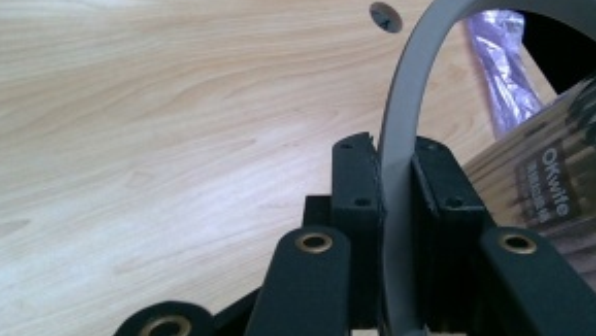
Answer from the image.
Pixel 217,229 sits thirty-six centimetres from the camera.
From the lens, pixel 576,203 is about twenty-three centimetres away.
Pixel 300,188 lies at roughly forty centimetres from the camera.
